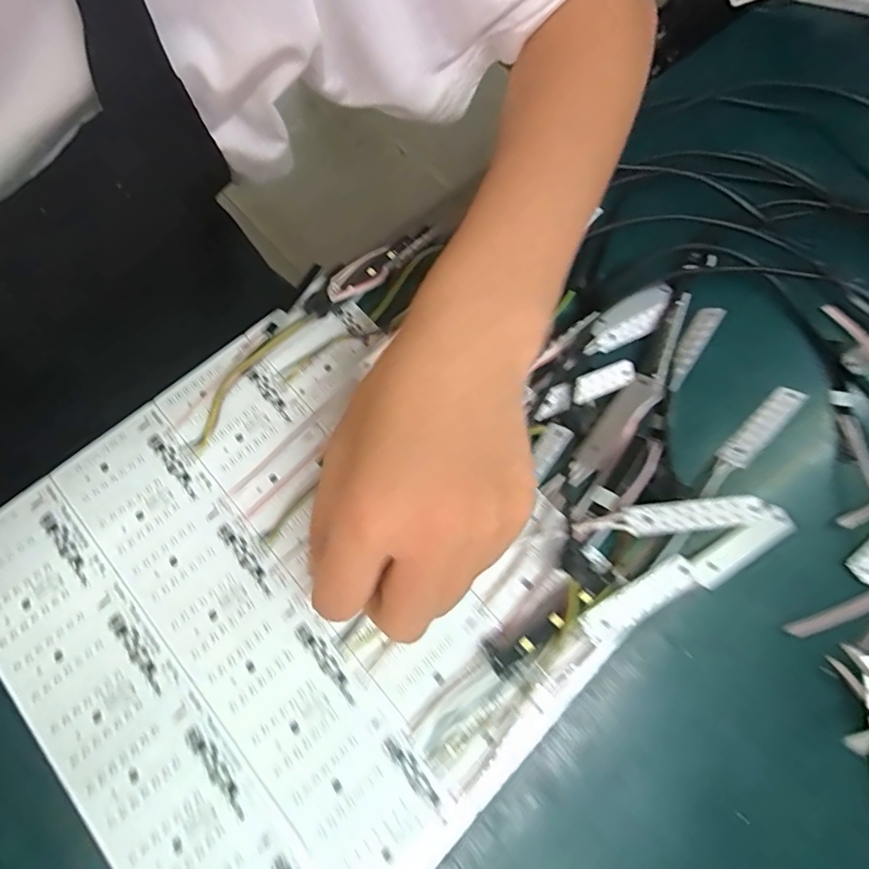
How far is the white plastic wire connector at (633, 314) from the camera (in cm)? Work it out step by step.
Edges: (585, 347), (667, 305)
Real span ≈ 5.1 cm
Span in pixels = √((667 − 585)² + (347 − 305)²) = 92 px
Focal length ≈ 540 px
Distance = focal length × real span ÷ span in pixels = 540 × 5.1 ÷ 92 = 29.9 cm
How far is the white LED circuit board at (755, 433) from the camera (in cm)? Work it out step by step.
Edges: (797, 390), (727, 465)
Real span ≈ 5.3 cm
Span in pixels = √((797 − 727)² + (465 − 390)²) = 103 px
Distance = focal length × real span ÷ span in pixels = 540 × 5.3 ÷ 103 = 27.8 cm
